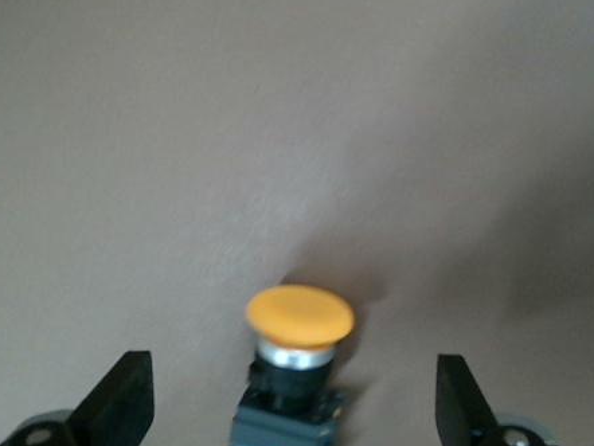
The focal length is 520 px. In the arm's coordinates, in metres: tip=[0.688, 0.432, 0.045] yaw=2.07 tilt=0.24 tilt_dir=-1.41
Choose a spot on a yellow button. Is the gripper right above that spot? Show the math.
Yellow button: at (297, 316)
Going straight down, the gripper lands at: (312, 350)
Offset right in the image ≈ -0.007 m
Offset up in the image ≈ 0.011 m
Image right, in the arm's axes = (cos(yaw), sin(yaw)) = (cos(2.07), sin(2.07)) = (-0.479, 0.878)
Image up, in the arm's axes = (-sin(yaw), cos(yaw)) = (-0.878, -0.479)
Move = offset right × image right + offset up × image up = -0.007 × (-0.479, 0.878) + 0.011 × (-0.878, -0.479) = (-0.006, -0.011) m
New position = tip + move = (0.688, 0.432) + (-0.006, -0.011) = (0.682, 0.421) m
Length of the move = √((-0.006)² + (-0.011)²) = 0.013 m
Lined up (within 0.02 m)? 0.013 < 0.02, so yes
